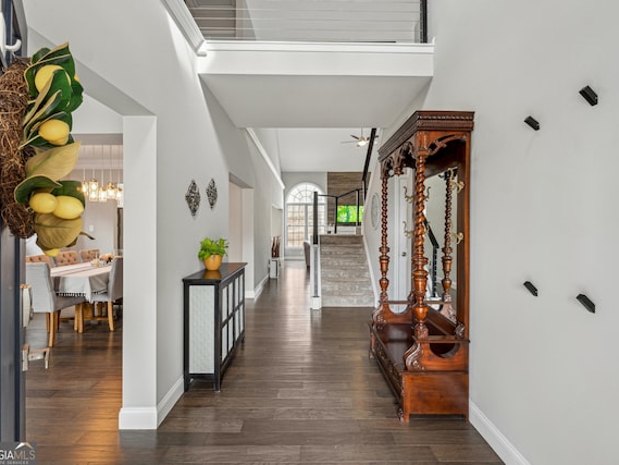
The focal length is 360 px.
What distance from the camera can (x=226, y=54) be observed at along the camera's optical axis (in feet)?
11.3

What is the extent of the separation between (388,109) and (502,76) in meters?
2.35

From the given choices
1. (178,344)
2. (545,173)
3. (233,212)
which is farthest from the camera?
(233,212)

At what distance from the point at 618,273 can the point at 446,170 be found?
1.96 m

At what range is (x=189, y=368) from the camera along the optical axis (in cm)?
311

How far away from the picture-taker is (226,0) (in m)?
5.71

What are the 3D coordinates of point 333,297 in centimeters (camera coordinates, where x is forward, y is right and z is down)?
(633, 42, 114)

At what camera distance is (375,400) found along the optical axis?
9.56 ft

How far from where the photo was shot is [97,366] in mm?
3654

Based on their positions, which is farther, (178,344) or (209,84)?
(209,84)

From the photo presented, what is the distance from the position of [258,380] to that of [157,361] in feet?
3.38

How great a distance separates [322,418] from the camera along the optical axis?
264 cm

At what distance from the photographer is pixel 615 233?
55.2 inches

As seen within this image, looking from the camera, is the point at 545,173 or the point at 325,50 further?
the point at 325,50

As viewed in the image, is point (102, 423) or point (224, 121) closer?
point (102, 423)

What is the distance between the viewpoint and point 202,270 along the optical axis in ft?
11.8

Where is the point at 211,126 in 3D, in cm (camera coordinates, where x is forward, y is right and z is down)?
(393, -106, -114)

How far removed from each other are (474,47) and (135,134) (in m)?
2.49

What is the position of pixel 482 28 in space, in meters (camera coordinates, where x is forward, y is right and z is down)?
(2.46, 1.18, -1.39)

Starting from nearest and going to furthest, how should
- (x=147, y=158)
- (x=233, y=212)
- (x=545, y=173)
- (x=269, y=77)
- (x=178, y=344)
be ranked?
(x=545, y=173) < (x=147, y=158) < (x=178, y=344) < (x=269, y=77) < (x=233, y=212)

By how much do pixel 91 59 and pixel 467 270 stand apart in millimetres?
2657

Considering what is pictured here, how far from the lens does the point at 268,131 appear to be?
9738 mm

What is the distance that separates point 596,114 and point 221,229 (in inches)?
143
